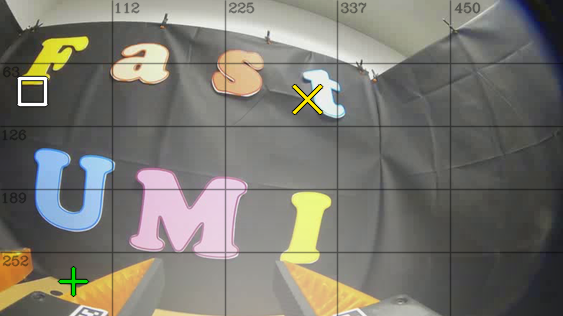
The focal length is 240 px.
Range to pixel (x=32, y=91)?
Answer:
about 17 inches
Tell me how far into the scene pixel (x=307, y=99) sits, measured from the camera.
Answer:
about 38 inches
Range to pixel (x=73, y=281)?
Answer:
about 18 inches
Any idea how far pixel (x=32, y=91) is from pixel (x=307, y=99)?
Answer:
about 45 inches
